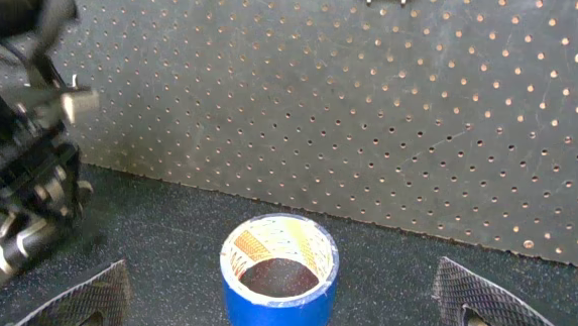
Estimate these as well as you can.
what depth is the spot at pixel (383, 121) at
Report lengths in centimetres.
Approximately 32.1cm.
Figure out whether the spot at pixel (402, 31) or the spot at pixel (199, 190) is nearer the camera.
Looks like the spot at pixel (402, 31).
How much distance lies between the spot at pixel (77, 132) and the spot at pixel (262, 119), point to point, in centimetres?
I get 26.0cm.
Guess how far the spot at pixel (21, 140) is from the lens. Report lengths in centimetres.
24.1cm, roughly.
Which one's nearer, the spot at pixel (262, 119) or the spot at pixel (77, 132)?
It looks like the spot at pixel (262, 119) is nearer.
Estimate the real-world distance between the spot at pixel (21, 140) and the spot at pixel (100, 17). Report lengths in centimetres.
About 19.1cm apart.
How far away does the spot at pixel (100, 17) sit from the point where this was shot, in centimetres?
The depth is 36.3cm.
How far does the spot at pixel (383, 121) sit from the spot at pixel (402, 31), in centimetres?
Best guess: 8.1cm.
